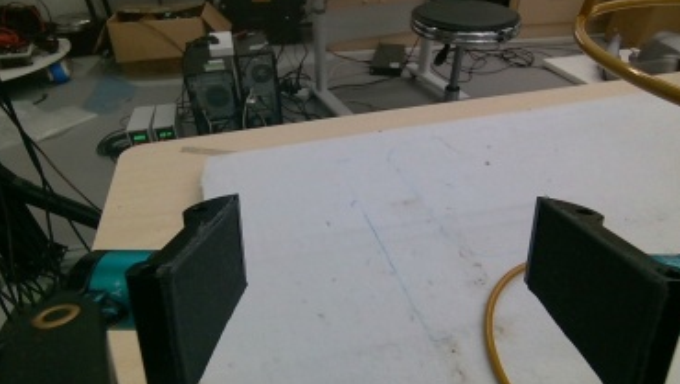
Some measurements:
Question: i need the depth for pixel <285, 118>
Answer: 191.2cm

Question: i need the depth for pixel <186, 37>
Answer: 230.0cm

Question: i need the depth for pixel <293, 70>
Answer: 230.9cm

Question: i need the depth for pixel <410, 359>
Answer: 23.6cm

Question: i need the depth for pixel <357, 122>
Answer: 50.2cm

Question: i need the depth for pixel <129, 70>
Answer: 242.3cm

